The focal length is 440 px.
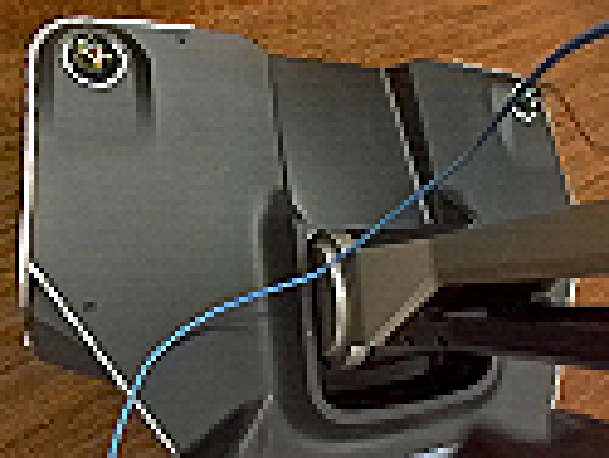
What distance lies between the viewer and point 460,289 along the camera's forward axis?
29.7 centimetres

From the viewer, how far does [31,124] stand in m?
0.40

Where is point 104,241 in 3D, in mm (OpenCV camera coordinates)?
(-171, 10, 393)

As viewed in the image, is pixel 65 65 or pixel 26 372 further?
pixel 26 372

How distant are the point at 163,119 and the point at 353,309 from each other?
25.8cm

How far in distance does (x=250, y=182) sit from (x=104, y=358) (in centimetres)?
19.8

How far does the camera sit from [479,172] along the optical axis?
1.810ft

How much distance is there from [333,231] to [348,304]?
0.233ft

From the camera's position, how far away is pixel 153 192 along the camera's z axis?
415 mm

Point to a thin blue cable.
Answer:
[231, 304]

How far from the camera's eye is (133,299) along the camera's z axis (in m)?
0.38

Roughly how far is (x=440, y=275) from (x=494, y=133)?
381mm

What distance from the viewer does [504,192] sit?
55.8 cm

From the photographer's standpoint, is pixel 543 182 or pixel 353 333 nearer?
pixel 353 333

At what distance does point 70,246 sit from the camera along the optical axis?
0.39 m

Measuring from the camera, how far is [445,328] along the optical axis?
29.2cm

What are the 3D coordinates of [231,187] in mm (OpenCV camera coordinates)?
(-70, -40, 433)

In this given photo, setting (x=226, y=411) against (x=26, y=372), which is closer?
(x=226, y=411)
